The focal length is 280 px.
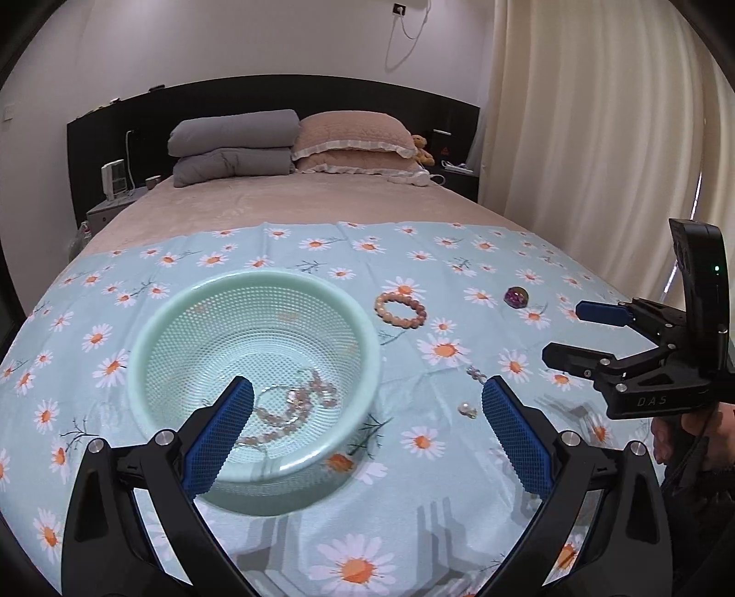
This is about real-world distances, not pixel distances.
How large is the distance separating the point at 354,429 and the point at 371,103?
6.107ft

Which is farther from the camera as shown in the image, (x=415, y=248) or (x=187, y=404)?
(x=415, y=248)

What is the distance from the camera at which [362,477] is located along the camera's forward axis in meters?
0.191

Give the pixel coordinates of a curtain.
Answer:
(597, 138)

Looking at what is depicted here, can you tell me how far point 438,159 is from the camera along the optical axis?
1.758 meters

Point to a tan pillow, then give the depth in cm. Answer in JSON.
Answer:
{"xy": [354, 138], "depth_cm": 124.0}

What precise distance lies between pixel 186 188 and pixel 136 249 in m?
0.677

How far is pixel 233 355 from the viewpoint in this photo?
27.3 cm

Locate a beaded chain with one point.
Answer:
[294,404]

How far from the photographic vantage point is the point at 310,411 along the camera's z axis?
23.3cm

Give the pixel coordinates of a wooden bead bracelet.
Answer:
(401, 310)

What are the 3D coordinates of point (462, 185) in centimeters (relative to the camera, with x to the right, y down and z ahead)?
(61.9, -73.6, 166.5)

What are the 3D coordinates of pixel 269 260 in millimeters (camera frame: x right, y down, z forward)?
(-164, -65, 451)

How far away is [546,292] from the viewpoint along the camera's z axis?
18.72 inches

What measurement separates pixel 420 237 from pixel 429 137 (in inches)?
58.08

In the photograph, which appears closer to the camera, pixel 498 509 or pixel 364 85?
pixel 498 509

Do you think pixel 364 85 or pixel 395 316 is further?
pixel 364 85

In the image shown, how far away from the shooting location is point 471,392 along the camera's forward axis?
278mm

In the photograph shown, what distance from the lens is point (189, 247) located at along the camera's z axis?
48.8 cm

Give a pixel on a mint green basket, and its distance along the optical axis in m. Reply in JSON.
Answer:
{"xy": [152, 322], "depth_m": 0.196}

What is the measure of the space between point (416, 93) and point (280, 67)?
2.965ft

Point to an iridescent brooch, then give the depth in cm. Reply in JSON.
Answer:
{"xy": [517, 296], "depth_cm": 42.5}

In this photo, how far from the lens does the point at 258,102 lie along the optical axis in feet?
4.127
